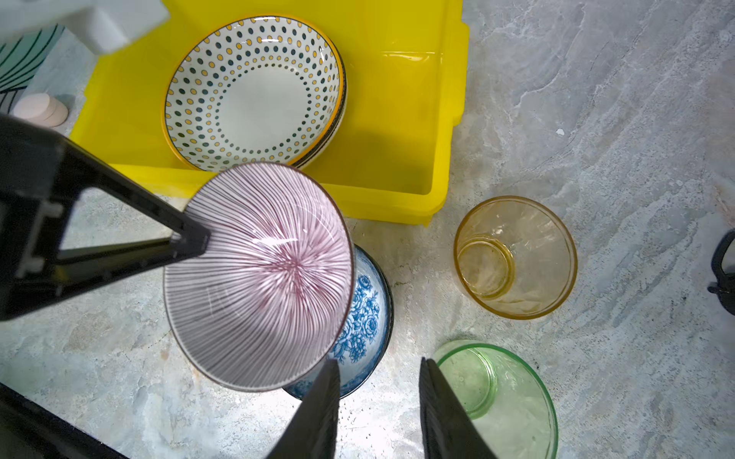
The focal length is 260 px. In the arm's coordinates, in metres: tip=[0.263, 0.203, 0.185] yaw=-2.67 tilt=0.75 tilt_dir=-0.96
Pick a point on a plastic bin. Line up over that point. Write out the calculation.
Plastic bin: pixel (397, 119)
Going straight down, the gripper lands at: (392, 338)
Gap right in the picture ≈ 0.006 m
Gap up in the picture ≈ 0.228 m
Picture right, in the arm's axes = (cos(yaw), sin(yaw)) = (cos(-2.67), sin(-2.67)) = (-0.891, -0.454)
Picture up, in the arm's axes = (-sin(yaw), cos(yaw)) = (0.454, -0.891)
Move = gap right × picture right + gap up × picture up = 0.006 × (-0.891, -0.454) + 0.228 × (0.454, -0.891) = (0.098, -0.206) m
Target = tip + move = (0.263, 0.203) + (0.098, -0.206) = (0.361, -0.003) m
Length of the move = √(0.098² + (-0.206)²) = 0.228 m
Lined up to begin with (within 0.02 m)? 0.228 ≥ 0.02, so no
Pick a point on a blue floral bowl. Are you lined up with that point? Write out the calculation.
Blue floral bowl: pixel (368, 314)
Going straight down, the gripper lands at: (392, 338)
Gap right in the picture ≈ -0.019 m
Gap up in the picture ≈ 0.015 m
Picture right, in the arm's axes = (cos(yaw), sin(yaw)) = (cos(-2.67), sin(-2.67)) = (-0.891, -0.454)
Picture up, in the arm's axes = (-sin(yaw), cos(yaw)) = (0.454, -0.891)
Move = gap right × picture right + gap up × picture up = -0.019 × (-0.891, -0.454) + 0.015 × (0.454, -0.891) = (0.024, -0.005) m
Target = tip + move = (0.263, 0.203) + (0.024, -0.005) = (0.287, 0.198) m
Length of the move = √(0.024² + (-0.005)²) = 0.025 m
Lined up (within 0.02 m)? 0.025 ≥ 0.02, so no
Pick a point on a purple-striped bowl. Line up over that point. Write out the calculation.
Purple-striped bowl: pixel (258, 278)
Going straight down, the gripper lands at: (392, 338)
Gap right in the picture ≈ -0.088 m
Gap up in the picture ≈ 0.038 m
Picture right, in the arm's axes = (cos(yaw), sin(yaw)) = (cos(-2.67), sin(-2.67)) = (-0.891, -0.454)
Picture up, in the arm's axes = (-sin(yaw), cos(yaw)) = (0.454, -0.891)
Move = gap right × picture right + gap up × picture up = -0.088 × (-0.891, -0.454) + 0.038 × (0.454, -0.891) = (0.096, 0.006) m
Target = tip + move = (0.263, 0.203) + (0.096, 0.006) = (0.359, 0.209) m
Length of the move = √(0.096² + 0.006²) = 0.096 m
Lined up to begin with (within 0.02 m)? 0.096 ≥ 0.02, so no
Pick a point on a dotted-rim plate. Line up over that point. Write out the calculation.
Dotted-rim plate: pixel (255, 100)
Going straight down, the gripper lands at: (392, 338)
Gap right in the picture ≈ -0.167 m
Gap up in the picture ≈ 0.249 m
Picture right, in the arm's axes = (cos(yaw), sin(yaw)) = (cos(-2.67), sin(-2.67)) = (-0.891, -0.454)
Picture up, in the arm's axes = (-sin(yaw), cos(yaw)) = (0.454, -0.891)
Move = gap right × picture right + gap up × picture up = -0.167 × (-0.891, -0.454) + 0.249 × (0.454, -0.891) = (0.262, -0.146) m
Target = tip + move = (0.263, 0.203) + (0.262, -0.146) = (0.525, 0.057) m
Length of the move = √(0.262² + (-0.146)²) = 0.300 m
Lined up to begin with (within 0.02 m)? 0.300 ≥ 0.02, so no
